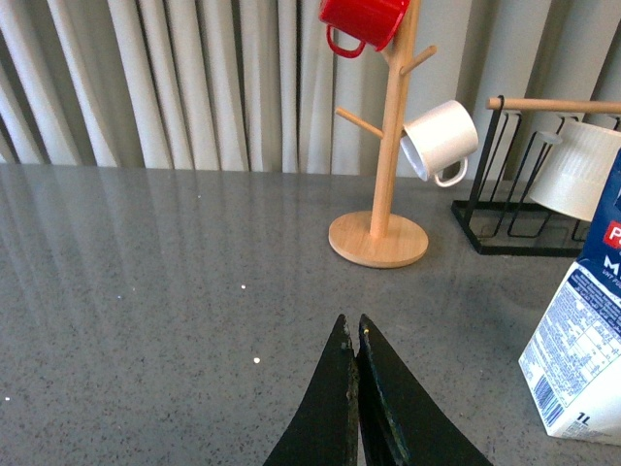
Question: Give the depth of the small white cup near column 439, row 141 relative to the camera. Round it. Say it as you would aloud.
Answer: Forty-one centimetres

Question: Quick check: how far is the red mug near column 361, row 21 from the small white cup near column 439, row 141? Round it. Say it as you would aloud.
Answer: Fifteen centimetres

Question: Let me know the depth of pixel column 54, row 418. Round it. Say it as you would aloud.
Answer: Twenty-eight centimetres

